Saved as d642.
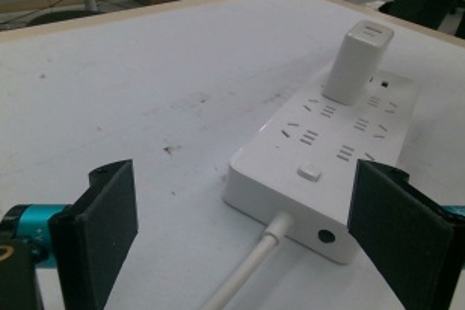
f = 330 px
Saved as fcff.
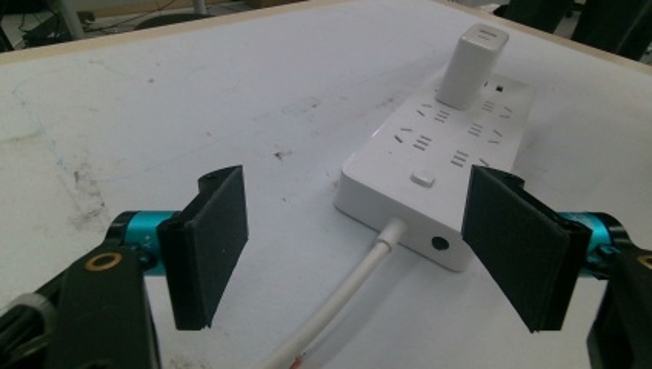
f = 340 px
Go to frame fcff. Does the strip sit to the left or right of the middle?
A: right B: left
A: right
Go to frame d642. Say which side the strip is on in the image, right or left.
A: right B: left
A: right
